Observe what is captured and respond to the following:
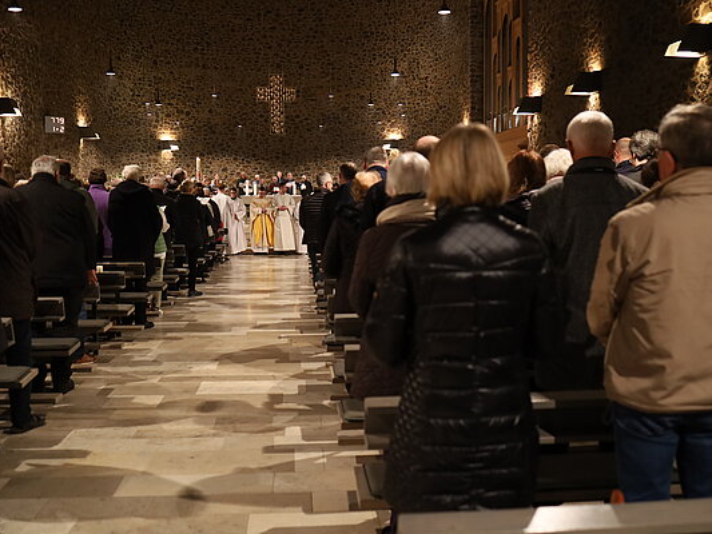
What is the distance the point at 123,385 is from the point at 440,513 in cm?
471

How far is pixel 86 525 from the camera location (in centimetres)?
352

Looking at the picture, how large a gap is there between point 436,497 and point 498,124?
54.1ft

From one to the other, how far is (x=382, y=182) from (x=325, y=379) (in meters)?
2.37

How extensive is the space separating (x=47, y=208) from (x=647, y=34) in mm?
6219

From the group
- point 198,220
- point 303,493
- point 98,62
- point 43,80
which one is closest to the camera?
point 303,493

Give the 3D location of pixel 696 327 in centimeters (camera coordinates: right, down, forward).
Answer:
(81, 14, 210)

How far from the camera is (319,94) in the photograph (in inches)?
981

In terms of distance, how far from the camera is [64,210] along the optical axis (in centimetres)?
584

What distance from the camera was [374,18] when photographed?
24309 millimetres

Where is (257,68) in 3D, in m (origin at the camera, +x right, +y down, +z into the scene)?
(-2.78, -5.58, 24.89)

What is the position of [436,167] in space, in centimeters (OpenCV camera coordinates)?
(19, -24, 210)

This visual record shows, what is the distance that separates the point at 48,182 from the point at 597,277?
14.7 ft

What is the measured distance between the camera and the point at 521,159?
3.92 meters

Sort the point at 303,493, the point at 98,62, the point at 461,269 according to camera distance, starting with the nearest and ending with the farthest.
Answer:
the point at 461,269 → the point at 303,493 → the point at 98,62

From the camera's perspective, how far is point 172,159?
80.5 ft

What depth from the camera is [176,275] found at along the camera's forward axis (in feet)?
35.5

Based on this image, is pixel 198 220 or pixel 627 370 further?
pixel 198 220

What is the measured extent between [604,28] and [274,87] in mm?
15671

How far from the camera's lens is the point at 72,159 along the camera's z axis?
18.5 meters

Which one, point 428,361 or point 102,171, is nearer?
point 428,361

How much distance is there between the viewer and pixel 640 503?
1.86m

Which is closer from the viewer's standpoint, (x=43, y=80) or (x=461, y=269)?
(x=461, y=269)
